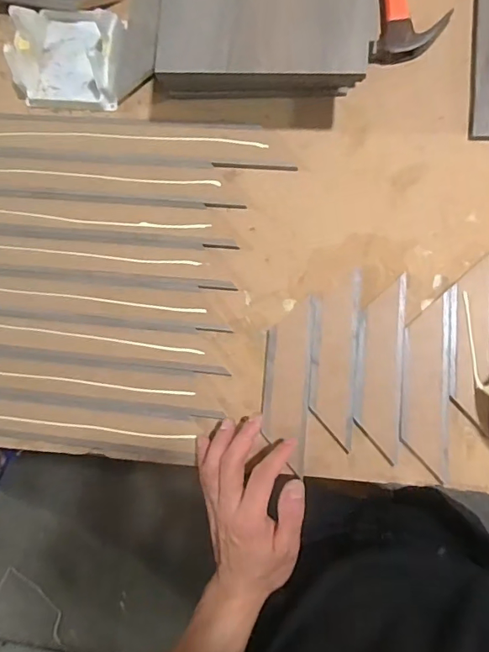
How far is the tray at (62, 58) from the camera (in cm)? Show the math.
Edge pixels: (4, 55), (114, 55)
Physical span ≈ 12.3 cm
Apparent span = 114 - 4 = 110 px
Focal length ≈ 470 px
Distance from the camera = focal length * physical span / apparent span = 470 * 12.3 / 110 = 52.6 cm
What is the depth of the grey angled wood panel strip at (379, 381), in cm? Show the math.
Edge pixels: (400, 275), (390, 465)
Physical span ≈ 19.5 cm
Apparent span = sqrt((400 - 390)^2 + (465 - 275)^2) = 190 px
Distance from the camera = focal length * physical span / apparent span = 470 * 19.5 / 190 = 48.2 cm
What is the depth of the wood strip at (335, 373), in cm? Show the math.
Edge pixels: (359, 271), (344, 452)
Physical span ≈ 18.7 cm
Apparent span = sqrt((359 - 344)^2 + (452 - 271)^2) = 182 px
Distance from the camera = focal length * physical span / apparent span = 470 * 18.7 / 182 = 48.3 cm
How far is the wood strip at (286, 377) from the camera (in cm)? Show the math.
Edge pixels: (303, 301), (294, 472)
Physical span ≈ 17.6 cm
Apparent span = sqrt((303 - 294)^2 + (472 - 301)^2) = 171 px
Distance from the camera = focal length * physical span / apparent span = 470 * 17.6 / 171 = 48.4 cm
